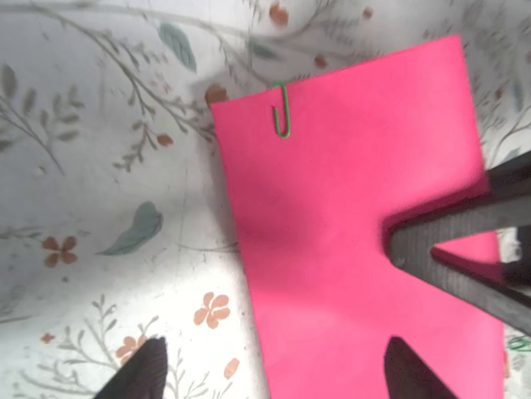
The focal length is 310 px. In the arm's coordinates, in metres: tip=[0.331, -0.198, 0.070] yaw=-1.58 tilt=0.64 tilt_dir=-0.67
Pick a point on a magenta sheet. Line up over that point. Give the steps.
Magenta sheet: pixel (332, 189)
Going straight down, the gripper lands at: (222, 292)
Error right in the picture ≈ 0.031 m
Error up in the picture ≈ 0.046 m
Picture right, in the arm's axes = (cos(yaw), sin(yaw)) = (cos(-1.58), sin(-1.58)) = (-0.009, -1.000)
Picture up, in the arm's axes = (-sin(yaw), cos(yaw)) = (1.000, -0.009)
Move = error right × picture right + error up × picture up = 0.031 × (-0.009, -1.000) + 0.046 × (1.000, -0.009) = (0.046, -0.031) m
New position = tip + move = (0.331, -0.198) + (0.046, -0.031) = (0.377, -0.229) m
Length of the move = √(0.046² + (-0.031)²) = 0.055 m
Lined up before the move (within 0.02 m)? 0.055 ≥ 0.02, so no
